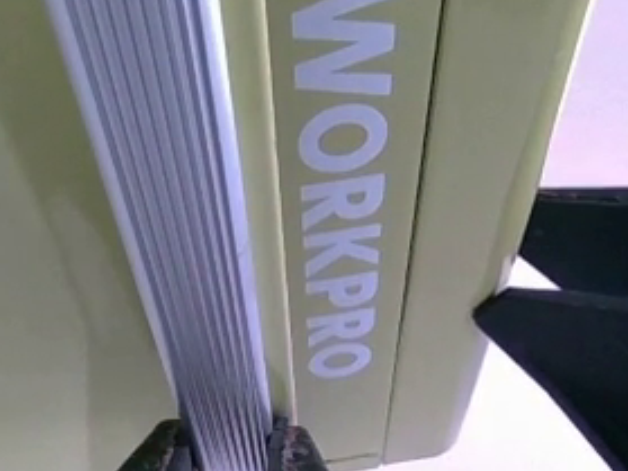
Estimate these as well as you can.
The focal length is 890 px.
<question>Assess if the drawer handle at <133, 134> is at a larger distance from the camera than the point at <512, 253>.</question>
<answer>No.</answer>
<question>Is it the point at <154, 230> or the point at <626, 154> that's farther from the camera?</question>
<answer>The point at <626, 154>.</answer>
<question>Distance of the point at <363, 379> from the lens?</question>
<answer>Approx. 9.9 in.</answer>
<question>Guess how far the point at <622, 316> is from the lens.</question>
<answer>Approx. 8.6 in.</answer>
<question>camera to the point at <523, 181> distance pls</question>
<answer>Approx. 7.8 in.</answer>
<question>At what distance from the camera does the point at <356, 395> appear?</question>
<answer>Approx. 10.1 in.</answer>
<question>how far between the drawer handle at <133, 134> and the point at <622, 316></question>
<answer>Approx. 6.2 in.</answer>
<question>How far apart are the point at <523, 181> and the point at <626, 154> in real space, point to point?</question>
<answer>Approx. 20.4 in.</answer>
